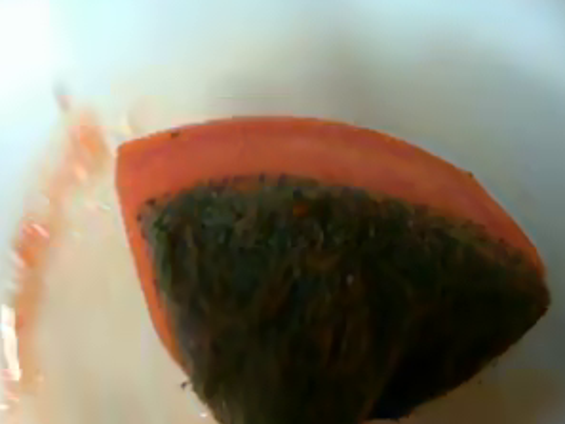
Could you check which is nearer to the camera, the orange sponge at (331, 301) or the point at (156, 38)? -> orange sponge at (331, 301)
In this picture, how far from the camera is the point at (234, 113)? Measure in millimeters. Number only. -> 108
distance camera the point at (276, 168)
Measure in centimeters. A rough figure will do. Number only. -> 9
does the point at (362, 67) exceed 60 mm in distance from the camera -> Yes.
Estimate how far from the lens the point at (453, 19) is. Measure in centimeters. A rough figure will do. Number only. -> 11
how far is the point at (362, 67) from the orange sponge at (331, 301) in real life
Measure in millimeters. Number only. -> 50
